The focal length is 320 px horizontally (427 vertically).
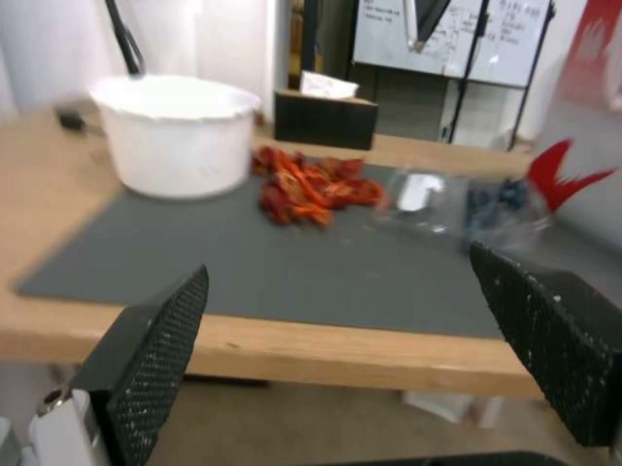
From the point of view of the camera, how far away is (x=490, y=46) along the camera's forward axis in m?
2.46

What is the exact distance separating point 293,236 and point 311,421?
36.10 inches

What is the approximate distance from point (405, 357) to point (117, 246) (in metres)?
0.29

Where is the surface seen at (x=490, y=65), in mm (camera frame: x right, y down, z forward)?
(1452, -1028, 2507)

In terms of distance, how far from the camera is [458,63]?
8.171ft

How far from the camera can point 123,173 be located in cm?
40.7

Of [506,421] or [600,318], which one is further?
[506,421]

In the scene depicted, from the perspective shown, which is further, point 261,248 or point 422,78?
point 422,78

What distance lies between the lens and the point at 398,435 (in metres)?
1.14

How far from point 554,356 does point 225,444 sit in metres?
1.15

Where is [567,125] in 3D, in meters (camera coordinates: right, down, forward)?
(0.419, -0.134, 0.507)

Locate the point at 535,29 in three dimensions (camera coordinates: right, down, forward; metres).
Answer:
(1.755, -1.208, 2.423)

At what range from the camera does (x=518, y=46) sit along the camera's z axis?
2.46 metres

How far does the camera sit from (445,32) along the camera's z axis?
241.1cm

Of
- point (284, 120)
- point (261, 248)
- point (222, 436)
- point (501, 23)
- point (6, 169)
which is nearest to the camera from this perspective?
point (261, 248)

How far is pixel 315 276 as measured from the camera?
32.8cm

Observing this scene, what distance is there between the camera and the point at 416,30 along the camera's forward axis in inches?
41.04

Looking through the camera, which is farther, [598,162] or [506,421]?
[506,421]

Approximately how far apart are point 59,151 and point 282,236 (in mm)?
398

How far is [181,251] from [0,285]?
145 millimetres

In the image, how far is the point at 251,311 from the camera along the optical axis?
278 millimetres

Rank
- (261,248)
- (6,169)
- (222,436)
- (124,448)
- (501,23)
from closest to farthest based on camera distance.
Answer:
1. (124,448)
2. (261,248)
3. (6,169)
4. (222,436)
5. (501,23)

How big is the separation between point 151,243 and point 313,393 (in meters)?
1.01
